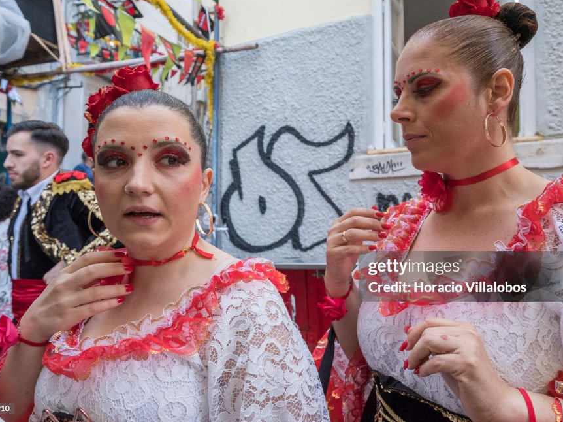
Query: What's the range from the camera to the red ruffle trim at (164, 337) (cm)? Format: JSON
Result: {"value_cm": 77.3}
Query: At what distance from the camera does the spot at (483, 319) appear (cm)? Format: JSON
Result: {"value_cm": 76.0}
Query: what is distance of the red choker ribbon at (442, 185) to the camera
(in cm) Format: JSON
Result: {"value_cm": 89.9}
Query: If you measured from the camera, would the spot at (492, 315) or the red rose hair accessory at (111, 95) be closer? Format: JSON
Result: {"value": "spot at (492, 315)"}
